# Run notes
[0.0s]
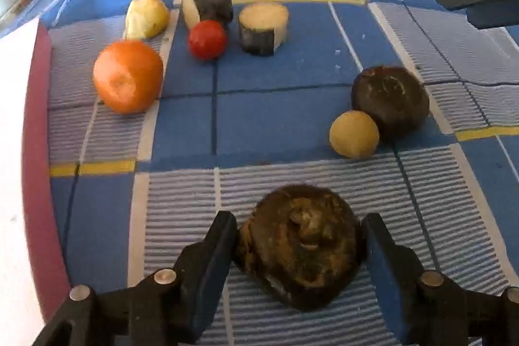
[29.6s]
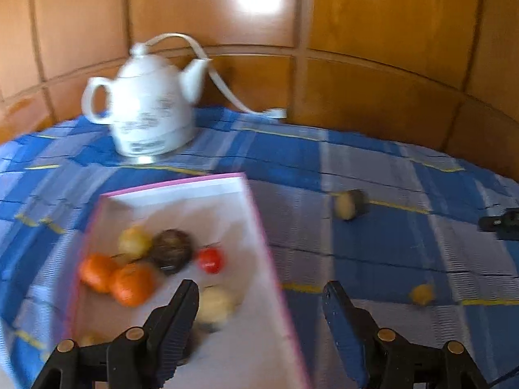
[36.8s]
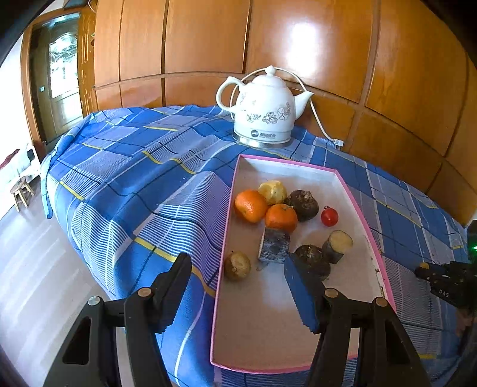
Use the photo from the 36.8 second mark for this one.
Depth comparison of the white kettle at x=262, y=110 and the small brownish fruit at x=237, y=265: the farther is the white kettle.
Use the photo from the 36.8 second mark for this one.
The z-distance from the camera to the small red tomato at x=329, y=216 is 8.9 inches.
